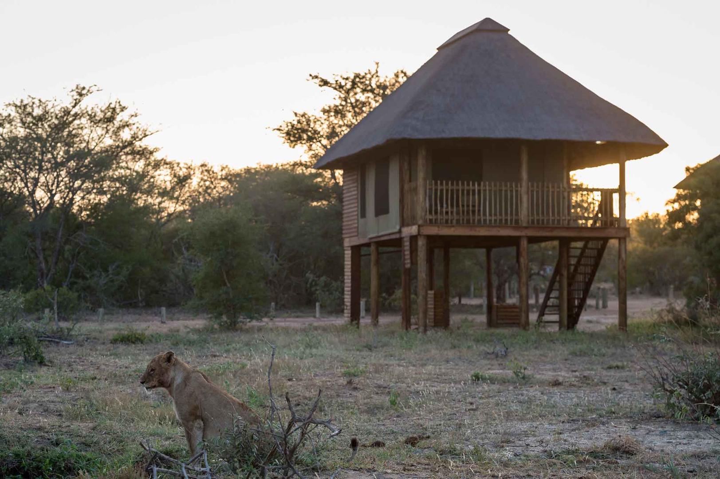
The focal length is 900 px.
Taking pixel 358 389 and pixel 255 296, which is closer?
pixel 358 389

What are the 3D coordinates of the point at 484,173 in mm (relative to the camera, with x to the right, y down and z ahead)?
(3122, -1656, 22719)

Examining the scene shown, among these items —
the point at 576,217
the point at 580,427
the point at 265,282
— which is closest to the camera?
the point at 580,427

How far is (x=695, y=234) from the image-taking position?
25.2m

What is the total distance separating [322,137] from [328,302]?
24.6 feet

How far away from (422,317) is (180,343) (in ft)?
18.3

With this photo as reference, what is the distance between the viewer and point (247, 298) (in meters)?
24.7

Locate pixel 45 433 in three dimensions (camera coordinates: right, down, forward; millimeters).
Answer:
(-2911, 1801, 8367)

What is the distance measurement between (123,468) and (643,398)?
7.24 meters

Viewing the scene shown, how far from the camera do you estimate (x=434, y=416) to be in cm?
1003

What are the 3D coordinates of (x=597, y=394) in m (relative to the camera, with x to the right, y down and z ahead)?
(3.15, 2.05, 12.02)

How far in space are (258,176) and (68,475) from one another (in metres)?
43.9

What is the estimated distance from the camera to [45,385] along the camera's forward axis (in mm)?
12273

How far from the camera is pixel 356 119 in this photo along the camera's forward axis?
39.5 m

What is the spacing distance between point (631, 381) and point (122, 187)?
28.3 meters

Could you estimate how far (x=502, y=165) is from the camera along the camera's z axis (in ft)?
75.1

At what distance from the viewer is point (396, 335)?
20.9 meters

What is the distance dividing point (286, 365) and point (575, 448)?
273 inches

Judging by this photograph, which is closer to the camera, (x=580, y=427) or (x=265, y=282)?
(x=580, y=427)

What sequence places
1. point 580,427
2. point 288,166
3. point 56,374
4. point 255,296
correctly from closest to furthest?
point 580,427
point 56,374
point 255,296
point 288,166

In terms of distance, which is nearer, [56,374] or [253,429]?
[253,429]

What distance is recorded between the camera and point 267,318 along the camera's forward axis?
31875 millimetres

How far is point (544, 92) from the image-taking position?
22609 millimetres
